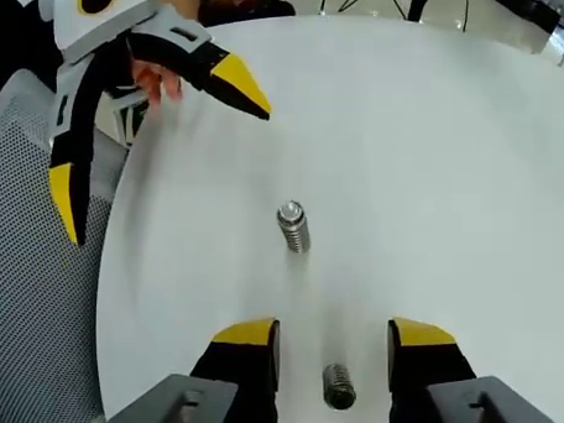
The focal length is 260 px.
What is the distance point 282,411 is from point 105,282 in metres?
0.182

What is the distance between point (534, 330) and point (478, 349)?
6.6 cm

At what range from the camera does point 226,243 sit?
0.194 m

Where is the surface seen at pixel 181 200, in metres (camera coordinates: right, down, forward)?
(-0.088, -0.009, 0.216)

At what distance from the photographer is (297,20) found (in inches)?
12.93

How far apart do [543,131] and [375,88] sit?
9.56 inches

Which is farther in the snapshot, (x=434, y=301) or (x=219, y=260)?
(x=219, y=260)

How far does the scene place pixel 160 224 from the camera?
0.686 ft

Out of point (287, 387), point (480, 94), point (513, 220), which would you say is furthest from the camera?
point (480, 94)

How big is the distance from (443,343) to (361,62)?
0.985ft

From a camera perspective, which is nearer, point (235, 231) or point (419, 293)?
point (419, 293)

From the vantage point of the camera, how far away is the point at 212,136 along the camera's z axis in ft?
0.792

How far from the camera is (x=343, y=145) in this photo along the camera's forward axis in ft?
0.714

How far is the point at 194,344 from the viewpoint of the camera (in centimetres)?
16.5

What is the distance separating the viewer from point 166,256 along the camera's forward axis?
19.6 cm

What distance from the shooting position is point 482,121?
0.213 metres

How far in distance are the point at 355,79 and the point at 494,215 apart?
200 millimetres

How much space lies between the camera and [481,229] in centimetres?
16.9

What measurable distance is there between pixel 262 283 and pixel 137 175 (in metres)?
0.170

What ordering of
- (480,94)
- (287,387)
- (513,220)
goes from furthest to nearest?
(480,94), (513,220), (287,387)

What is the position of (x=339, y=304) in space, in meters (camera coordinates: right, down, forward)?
(0.037, 0.063, 0.165)

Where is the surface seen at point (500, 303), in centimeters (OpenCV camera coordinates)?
(16.5, 7.4, 14.1)

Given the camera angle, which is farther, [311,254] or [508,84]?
[508,84]
